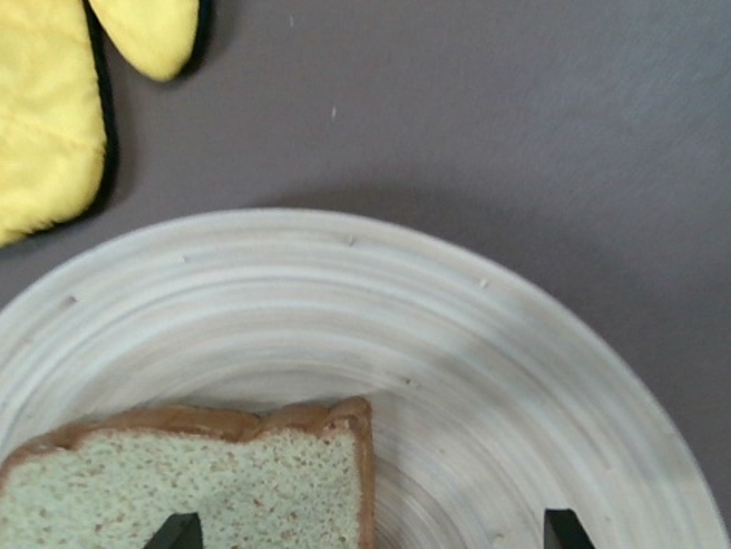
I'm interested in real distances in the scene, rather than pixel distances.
the spot at column 351, row 237–the spot at column 146, row 526 distance: 0.121 m.
the plate at pixel column 533, row 381 to the bread at pixel column 274, row 535 straight line: 0.099 m.
Euclidean the spot at column 408, row 195–the spot at column 507, row 178: 0.035 m.
the bread at pixel column 274, row 535 range from camera: 0.196 m.
